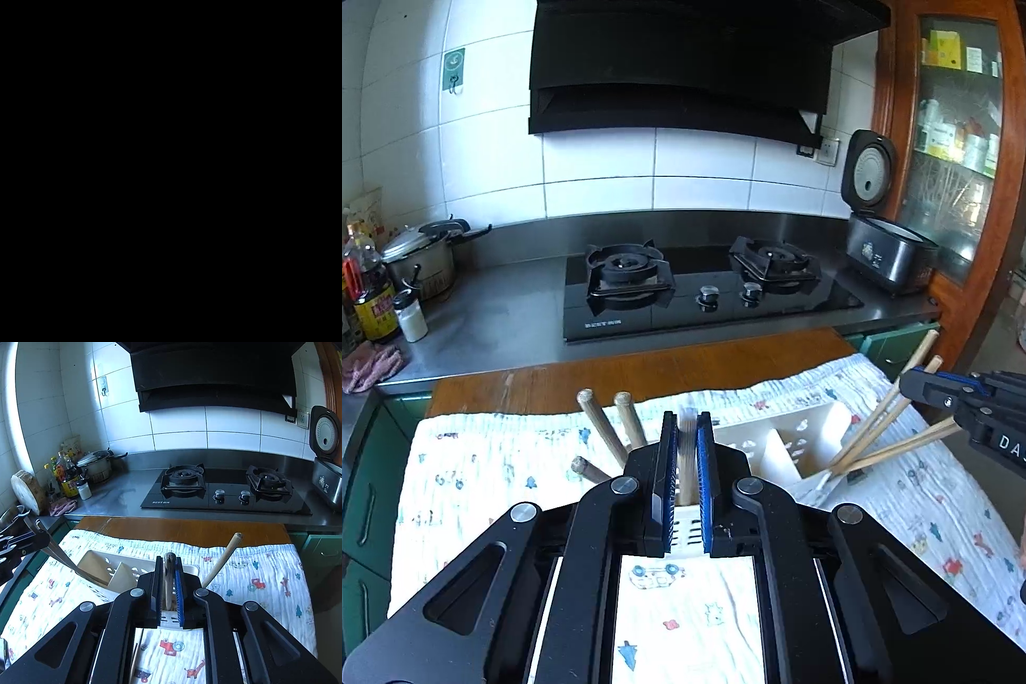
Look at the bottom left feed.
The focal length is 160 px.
Q: camera to the holder located at column 103, row 566 distance pls
Answer in mm. Roughly is fine.
A: around 273 mm
Q: Would pixel column 50, row 561 be farther from the viewpoint than pixel column 78, row 586?
A: yes
Q: How far is pixel column 197, row 432 from me, looking through this camera? Answer in mm. Roughly is fine.
A: around 857 mm
Q: Which is at a greater distance from the camera, pixel column 106, row 614 or pixel column 188, row 561?
A: pixel column 188, row 561
Q: Between the holder located at column 103, row 566 and pixel column 197, row 432, how far is it? Answer in mm. Roughly is fine.
A: around 864 mm
